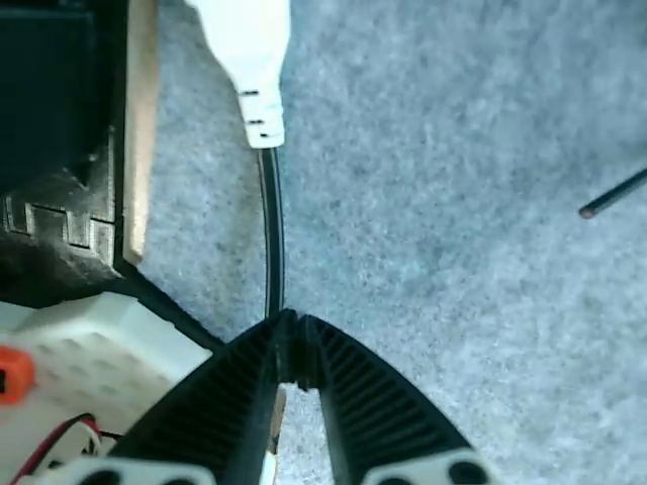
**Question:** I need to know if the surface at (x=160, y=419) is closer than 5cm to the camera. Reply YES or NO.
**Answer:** NO

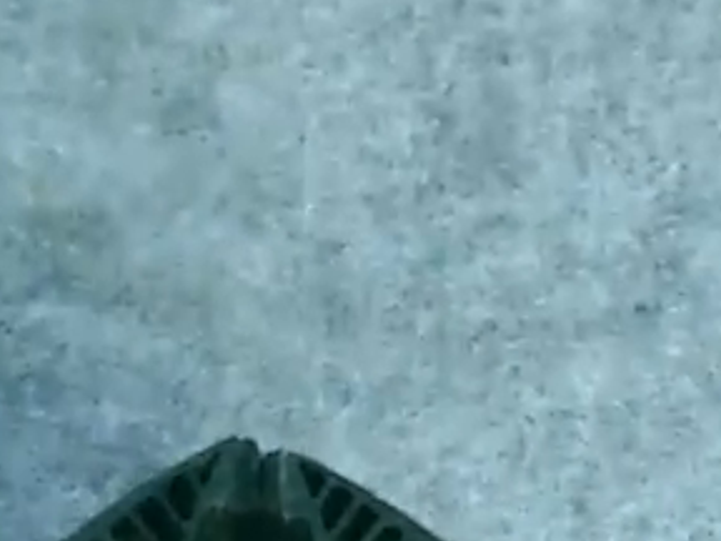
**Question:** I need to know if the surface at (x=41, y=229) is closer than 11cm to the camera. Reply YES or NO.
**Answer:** NO

